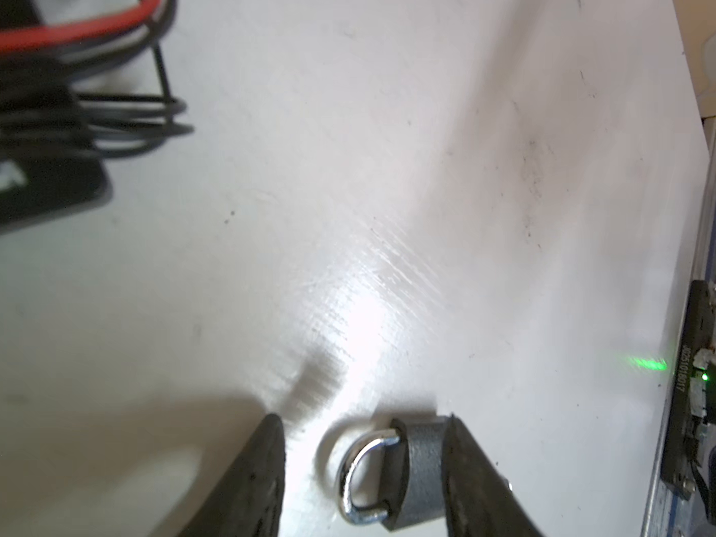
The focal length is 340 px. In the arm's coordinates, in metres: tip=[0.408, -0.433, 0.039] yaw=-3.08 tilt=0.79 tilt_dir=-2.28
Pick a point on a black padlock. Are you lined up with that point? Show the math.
Black padlock: pixel (410, 472)
Going straight down, the gripper lands at: (330, 418)
Offset right in the picture ≈ 0.025 m
Offset up in the picture ≈ -0.019 m
Picture right, in the arm's axes = (cos(yaw), sin(yaw)) = (cos(-3.08), sin(-3.08)) = (-0.998, -0.062)
Picture up, in the arm's axes = (-sin(yaw), cos(yaw)) = (0.062, -0.998)
Move = offset right · picture right + offset up · picture up = 0.025 · (-0.998, -0.062) + (-0.019) · (0.062, -0.998) = (-0.026, 0.017) m
Target = tip + move = (0.408, -0.433) + (-0.026, 0.017) = (0.382, -0.416) m
Distance to move = √((-0.026)² + 0.017²) = 0.031 m
Lined up (within 0.02 m)? 0.031 ≥ 0.02, so no
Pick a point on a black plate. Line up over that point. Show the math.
Black plate: pixel (691, 319)
Going straight down, the gripper lands at: (330, 418)
Offset right in the picture ≈ 0.425 m
Offset up in the picture ≈ -0.006 m (measured in the arm's xy plane; from this camera angle, the point appears above the landing spot)
Picture right, in the arm's axes = (cos(yaw), sin(yaw)) = (cos(-3.08), sin(-3.08)) = (-0.998, -0.062)
Picture up, in the arm's axes = (-sin(yaw), cos(yaw)) = (0.062, -0.998)
Move = offset right · picture right + offset up · picture up = 0.425 · (-0.998, -0.062) + (-0.006) · (0.062, -0.998) = (-0.425, -0.020) m
Target = tip + move = (0.408, -0.433) + (-0.425, -0.020) = (-0.017, -0.453) m
Distance to move = √((-0.425)² + (-0.020)²) = 0.425 m
Lined up to begin with (within 0.02 m)? 0.425 ≥ 0.02, so no
